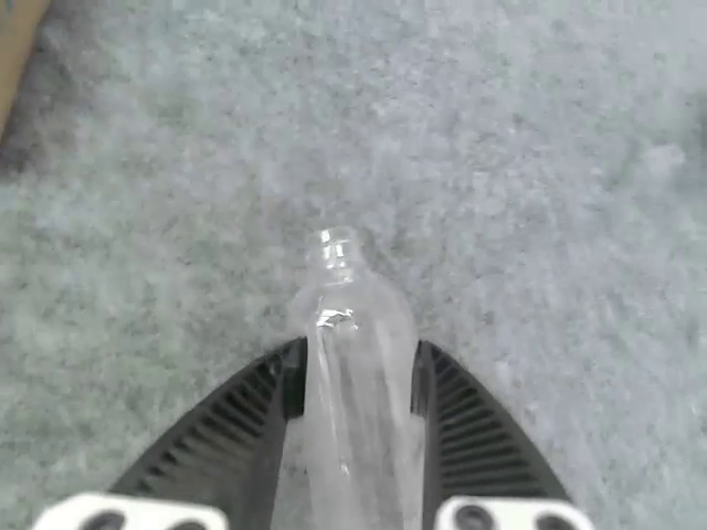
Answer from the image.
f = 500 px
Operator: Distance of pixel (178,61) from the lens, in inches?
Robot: 7.9 inches
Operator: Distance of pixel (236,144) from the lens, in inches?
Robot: 7.8 inches
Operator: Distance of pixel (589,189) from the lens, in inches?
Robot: 10.6 inches
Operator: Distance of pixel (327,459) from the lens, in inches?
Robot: 6.1 inches
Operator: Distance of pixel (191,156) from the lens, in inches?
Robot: 7.4 inches
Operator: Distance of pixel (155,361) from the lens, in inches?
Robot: 6.2 inches
